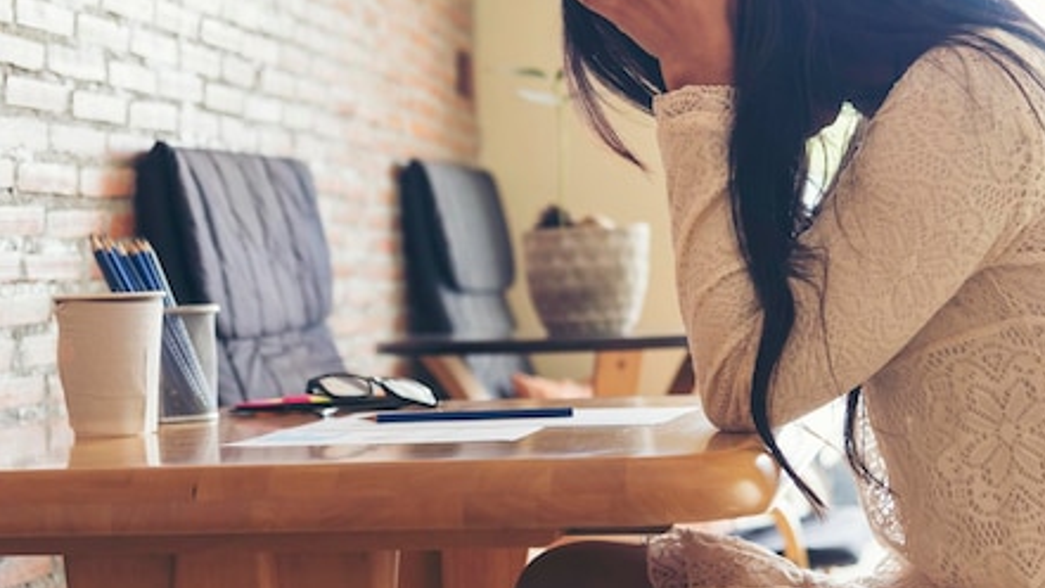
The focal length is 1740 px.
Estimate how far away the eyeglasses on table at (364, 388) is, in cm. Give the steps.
Edges: (305, 388), (434, 393)
Actual size ≈ 13.9 cm
Size in pixels = √((434 − 305)² + (393 − 388)²) = 129 px
Distance = focal length × actual size / size in pixels = 1740 × 13.9 / 129 = 187.5 cm
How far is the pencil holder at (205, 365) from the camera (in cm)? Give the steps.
Edges: (190, 304), (189, 422)
Actual size ≈ 11.8 cm
Size in pixels = √((190 − 189)² + (422 − 304)²) = 118 px
Distance = focal length × actual size / size in pixels = 1740 × 11.8 / 118 = 174.0 cm
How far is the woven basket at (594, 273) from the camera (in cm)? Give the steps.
Edges: (525, 279), (649, 279)
Actual size ≈ 26.8 cm
Size in pixels = 649 − 525 = 124 px
Distance = focal length × actual size / size in pixels = 1740 × 26.8 / 124 = 376.1 cm
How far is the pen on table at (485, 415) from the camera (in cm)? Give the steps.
Edges: (372, 418), (574, 413)
Actual size ≈ 19.2 cm
Size in pixels = √((574 − 372)² + (418 − 413)²) = 202 px
Distance = focal length × actual size / size in pixels = 1740 × 19.2 / 202 = 165.4 cm
